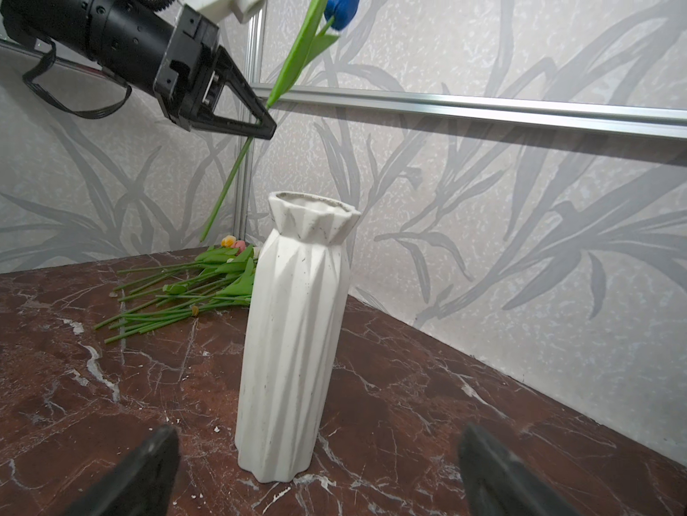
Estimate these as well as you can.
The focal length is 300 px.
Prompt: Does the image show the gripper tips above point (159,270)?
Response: no

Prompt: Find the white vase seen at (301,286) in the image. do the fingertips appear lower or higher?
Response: lower

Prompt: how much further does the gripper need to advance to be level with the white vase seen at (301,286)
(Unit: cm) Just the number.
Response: 12.6

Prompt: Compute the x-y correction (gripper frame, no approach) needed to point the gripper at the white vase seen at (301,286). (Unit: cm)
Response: left: 0.8; down: 2.1

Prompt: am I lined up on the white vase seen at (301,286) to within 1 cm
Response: no

